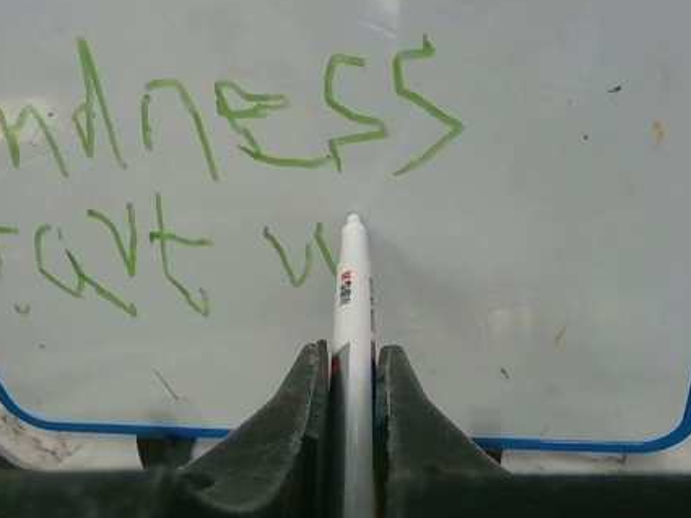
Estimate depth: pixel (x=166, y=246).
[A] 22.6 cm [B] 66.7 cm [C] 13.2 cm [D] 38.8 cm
A
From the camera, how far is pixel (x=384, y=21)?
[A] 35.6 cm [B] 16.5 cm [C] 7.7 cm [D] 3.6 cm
B
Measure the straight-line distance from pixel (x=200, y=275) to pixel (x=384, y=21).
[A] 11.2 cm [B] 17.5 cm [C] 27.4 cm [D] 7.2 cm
A
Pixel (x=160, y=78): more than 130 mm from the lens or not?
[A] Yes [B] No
A
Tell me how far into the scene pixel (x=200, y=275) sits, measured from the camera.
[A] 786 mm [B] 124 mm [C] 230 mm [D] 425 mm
C
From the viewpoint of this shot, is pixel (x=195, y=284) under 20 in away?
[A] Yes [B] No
A
